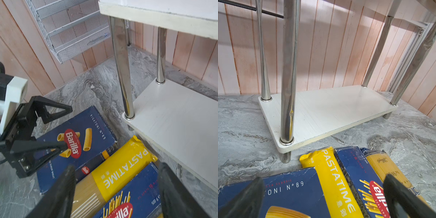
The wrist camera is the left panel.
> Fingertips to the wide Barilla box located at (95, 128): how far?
Roughly 12.3 in
